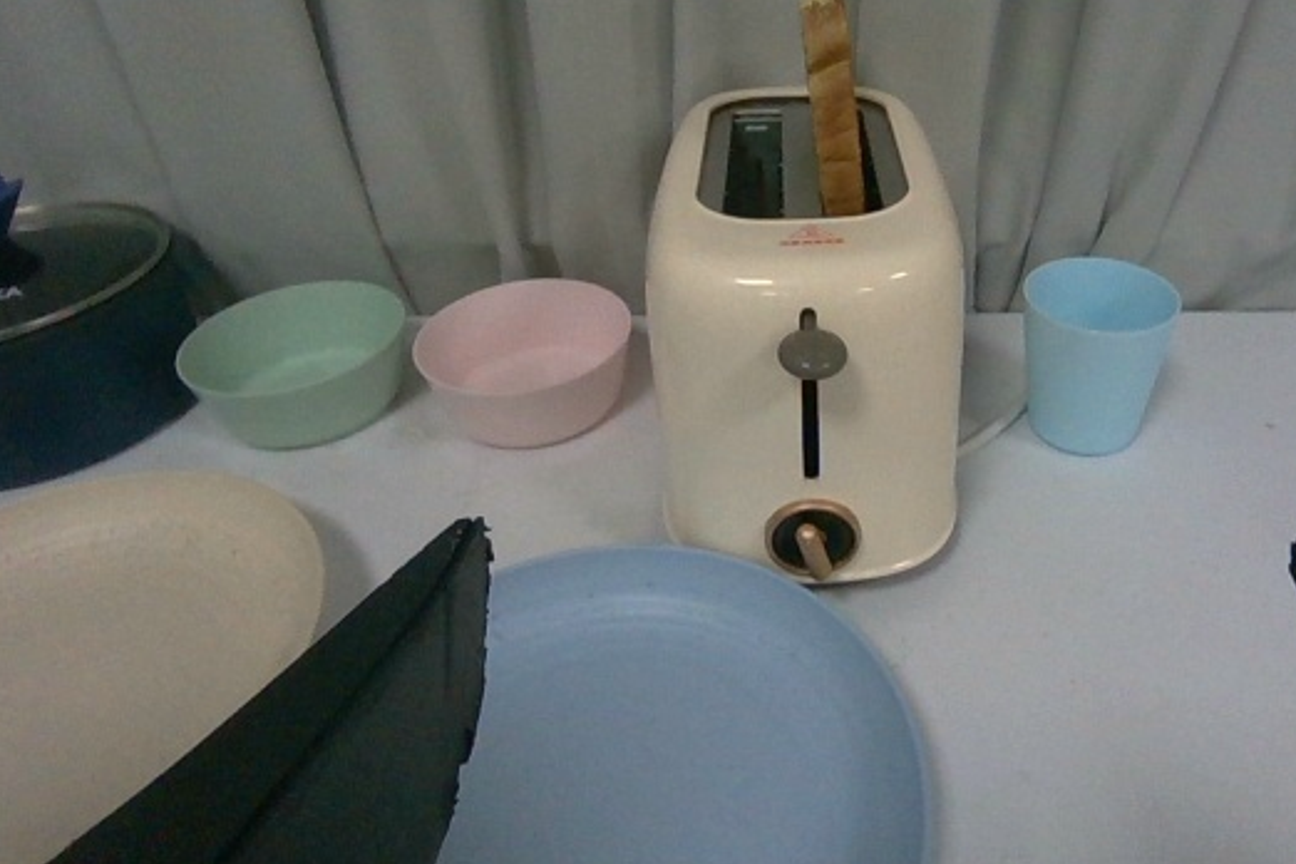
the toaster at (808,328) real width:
4.8 in
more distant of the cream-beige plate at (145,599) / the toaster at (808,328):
The cream-beige plate
